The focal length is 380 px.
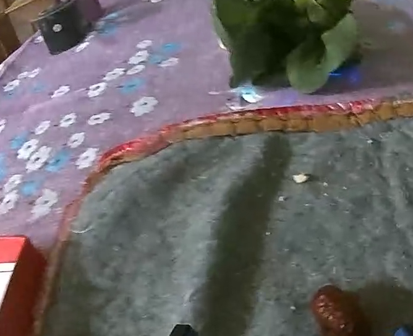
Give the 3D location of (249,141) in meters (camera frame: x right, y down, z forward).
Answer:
(0.024, -0.015, 0.220)

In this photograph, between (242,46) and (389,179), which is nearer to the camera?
(389,179)

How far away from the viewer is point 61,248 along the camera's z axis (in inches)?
7.91

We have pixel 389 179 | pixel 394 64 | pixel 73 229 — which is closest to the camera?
pixel 389 179

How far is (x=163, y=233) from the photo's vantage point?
0.194 metres

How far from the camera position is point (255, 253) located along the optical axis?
0.171m

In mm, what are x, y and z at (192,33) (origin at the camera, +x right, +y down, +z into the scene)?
(-20, -145, 398)

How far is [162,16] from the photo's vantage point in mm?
471

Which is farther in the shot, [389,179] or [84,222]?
[84,222]

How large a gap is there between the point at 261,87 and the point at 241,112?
0.164ft

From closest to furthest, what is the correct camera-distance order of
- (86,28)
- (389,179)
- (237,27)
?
(389,179) < (237,27) < (86,28)

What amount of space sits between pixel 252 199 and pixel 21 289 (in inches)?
5.11

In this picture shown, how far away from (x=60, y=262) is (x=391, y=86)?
241 mm

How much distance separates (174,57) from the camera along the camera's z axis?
14.27 inches

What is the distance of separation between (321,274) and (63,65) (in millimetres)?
406

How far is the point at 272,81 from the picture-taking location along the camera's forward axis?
0.899 feet

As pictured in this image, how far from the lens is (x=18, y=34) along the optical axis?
1319 millimetres

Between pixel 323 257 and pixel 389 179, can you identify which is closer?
pixel 323 257

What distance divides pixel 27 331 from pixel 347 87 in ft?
0.814

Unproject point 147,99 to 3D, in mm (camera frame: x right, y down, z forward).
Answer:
(-50, -57, 312)

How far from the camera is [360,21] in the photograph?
344 millimetres

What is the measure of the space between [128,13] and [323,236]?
1.541 feet

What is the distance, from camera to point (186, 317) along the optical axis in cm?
14.8
